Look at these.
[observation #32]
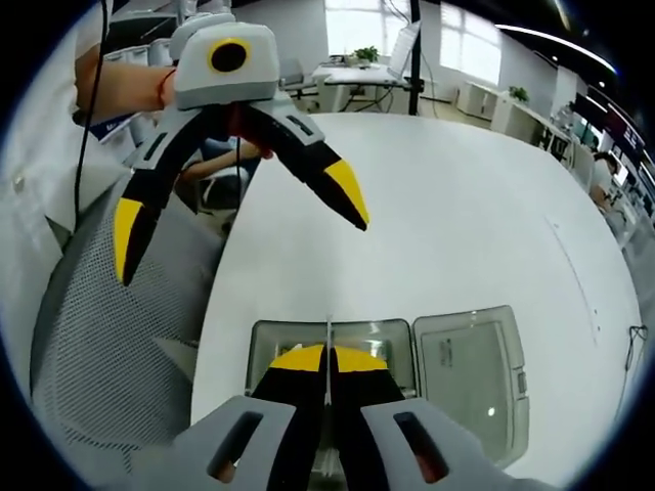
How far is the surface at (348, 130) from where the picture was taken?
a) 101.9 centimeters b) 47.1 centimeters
b
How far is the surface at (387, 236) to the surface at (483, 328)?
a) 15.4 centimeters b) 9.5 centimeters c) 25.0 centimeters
a
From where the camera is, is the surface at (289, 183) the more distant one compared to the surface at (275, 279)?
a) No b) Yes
b
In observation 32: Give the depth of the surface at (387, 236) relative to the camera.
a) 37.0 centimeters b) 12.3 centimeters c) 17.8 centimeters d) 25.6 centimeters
d
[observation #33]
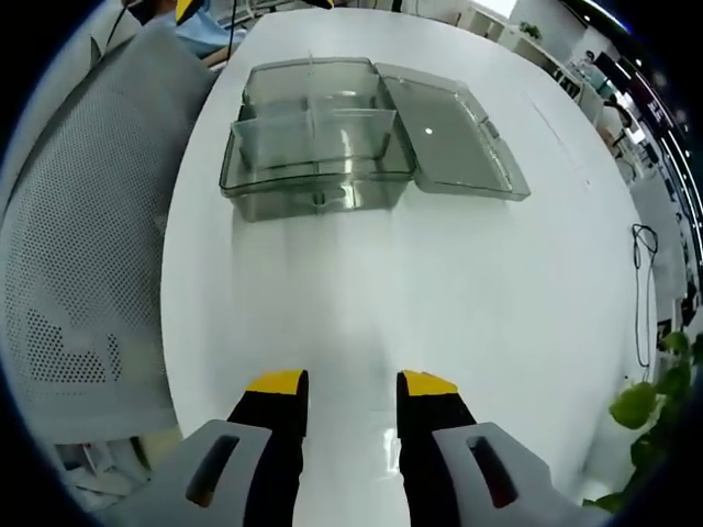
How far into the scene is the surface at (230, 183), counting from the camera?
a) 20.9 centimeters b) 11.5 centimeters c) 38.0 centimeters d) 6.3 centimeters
b
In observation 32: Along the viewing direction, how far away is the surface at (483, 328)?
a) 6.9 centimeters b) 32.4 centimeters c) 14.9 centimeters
c
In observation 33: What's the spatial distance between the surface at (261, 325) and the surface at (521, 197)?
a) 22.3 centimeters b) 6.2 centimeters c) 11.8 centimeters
a
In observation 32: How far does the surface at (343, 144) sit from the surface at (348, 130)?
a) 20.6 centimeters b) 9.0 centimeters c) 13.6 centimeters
b
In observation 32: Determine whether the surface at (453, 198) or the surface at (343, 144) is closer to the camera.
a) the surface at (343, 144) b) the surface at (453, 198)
b
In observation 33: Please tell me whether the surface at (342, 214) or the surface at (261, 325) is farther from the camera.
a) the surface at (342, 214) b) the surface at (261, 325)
a
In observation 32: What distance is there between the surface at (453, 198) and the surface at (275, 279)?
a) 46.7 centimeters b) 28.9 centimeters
b
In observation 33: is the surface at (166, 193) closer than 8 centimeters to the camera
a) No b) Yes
a
